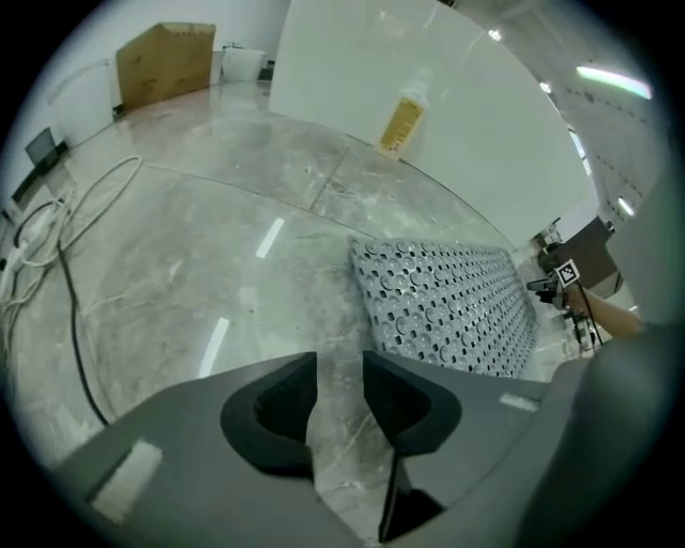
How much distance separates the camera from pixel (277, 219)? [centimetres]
21.2 centimeters
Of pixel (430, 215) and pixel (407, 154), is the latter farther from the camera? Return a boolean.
True
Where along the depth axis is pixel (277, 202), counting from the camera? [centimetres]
22.7 centimeters
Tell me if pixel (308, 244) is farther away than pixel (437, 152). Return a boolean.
False
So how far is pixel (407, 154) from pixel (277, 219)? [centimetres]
57.6 centimeters
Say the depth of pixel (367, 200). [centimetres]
30.0 centimeters
